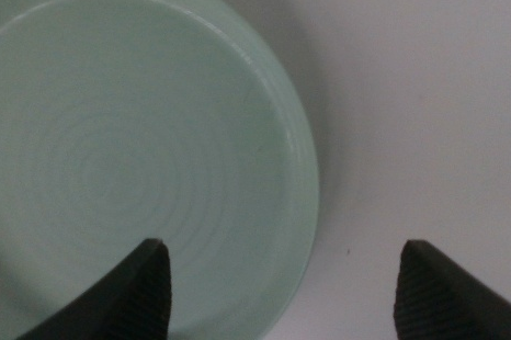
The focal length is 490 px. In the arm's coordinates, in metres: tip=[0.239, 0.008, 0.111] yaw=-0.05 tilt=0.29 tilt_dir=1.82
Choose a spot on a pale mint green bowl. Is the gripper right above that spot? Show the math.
Pale mint green bowl: at (109, 131)
Where the gripper would land: (289, 206)
Offset right in the picture ≈ -0.079 m
Offset up in the picture ≈ 0.031 m
Picture right, in the arm's axes = (cos(yaw), sin(yaw)) = (cos(-0.05), sin(-0.05)) = (0.999, -0.050)
Picture up, in the arm's axes = (-sin(yaw), cos(yaw)) = (0.050, 0.999)
Move = offset right × picture right + offset up × picture up = -0.079 × (0.999, -0.050) + 0.031 × (0.050, 0.999) = (-0.077, 0.035) m
Goal = tip + move = (0.239, 0.008) + (-0.077, 0.035) = (0.162, 0.043) m
Distance to move = √((-0.077)² + 0.035²) = 0.085 m
Lined up (within 0.02 m)? 0.085 ≥ 0.02, so no
